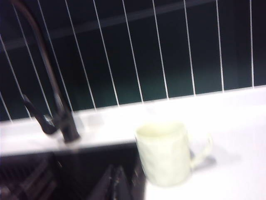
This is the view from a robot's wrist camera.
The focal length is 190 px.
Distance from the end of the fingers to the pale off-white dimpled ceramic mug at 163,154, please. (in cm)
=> Approximately 20.9 cm.
